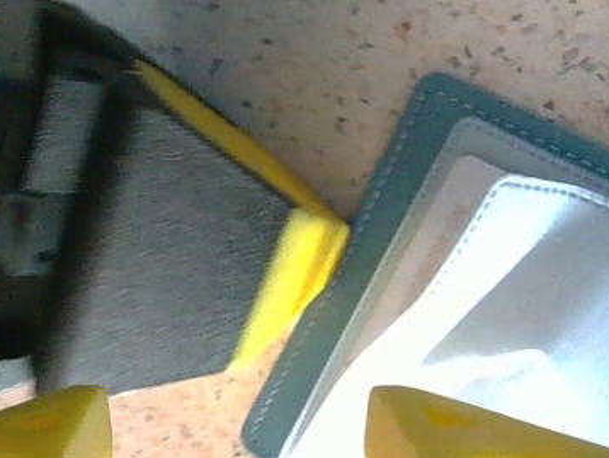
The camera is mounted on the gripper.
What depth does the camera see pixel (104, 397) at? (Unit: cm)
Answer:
9.0 cm
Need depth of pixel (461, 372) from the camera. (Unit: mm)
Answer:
142 mm
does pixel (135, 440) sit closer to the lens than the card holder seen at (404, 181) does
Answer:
no
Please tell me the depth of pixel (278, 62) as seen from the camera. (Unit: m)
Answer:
0.154 m
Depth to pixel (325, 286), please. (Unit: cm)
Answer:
16.0 cm
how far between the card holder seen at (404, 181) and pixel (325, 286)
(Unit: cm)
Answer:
3.2 cm
